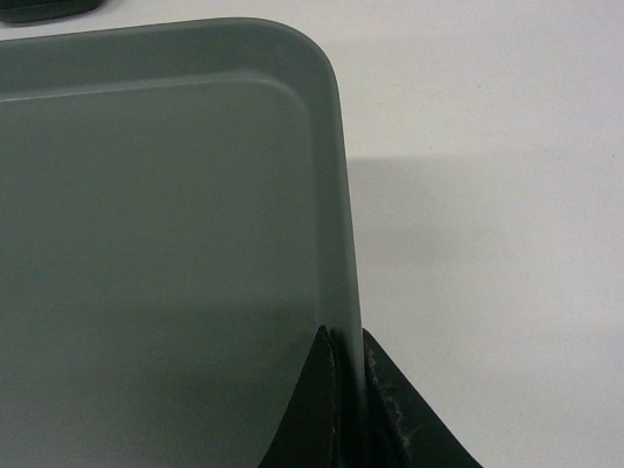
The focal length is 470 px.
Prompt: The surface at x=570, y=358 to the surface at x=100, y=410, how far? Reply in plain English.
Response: Going straight from the surface at x=570, y=358 to the surface at x=100, y=410 covers 17.9 cm.

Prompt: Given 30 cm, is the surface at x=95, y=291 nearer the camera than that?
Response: yep

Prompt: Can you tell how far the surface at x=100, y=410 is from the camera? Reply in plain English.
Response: The estimated depth of the surface at x=100, y=410 from the camera is 10.2 cm.

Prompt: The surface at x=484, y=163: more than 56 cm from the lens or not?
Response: nope

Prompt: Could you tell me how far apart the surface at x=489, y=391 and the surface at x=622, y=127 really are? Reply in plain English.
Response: The actual distance between the surface at x=489, y=391 and the surface at x=622, y=127 is close to 17.2 cm.

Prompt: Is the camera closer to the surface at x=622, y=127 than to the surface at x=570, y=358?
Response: nope

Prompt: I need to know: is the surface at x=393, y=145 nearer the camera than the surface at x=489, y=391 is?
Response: nope

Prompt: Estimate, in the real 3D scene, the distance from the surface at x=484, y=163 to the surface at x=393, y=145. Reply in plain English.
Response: The estimated distance from the surface at x=393, y=145 to the surface at x=484, y=163 is 4.9 cm.

